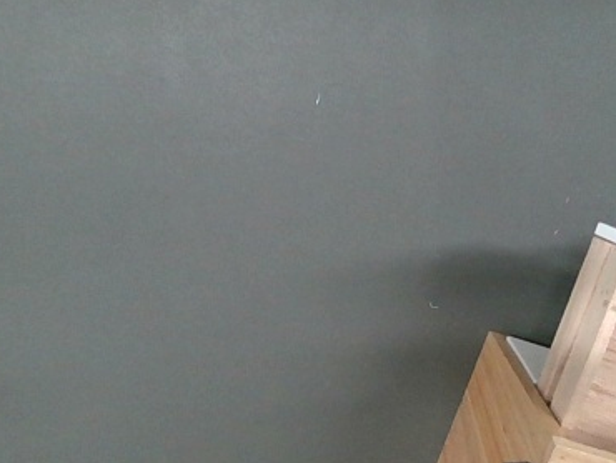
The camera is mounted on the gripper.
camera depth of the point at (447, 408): 0.581 meters
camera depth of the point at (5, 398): 0.613 meters
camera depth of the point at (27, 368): 0.606 meters
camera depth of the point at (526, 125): 0.532 meters
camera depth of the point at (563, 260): 0.549 meters
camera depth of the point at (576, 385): 0.388 meters
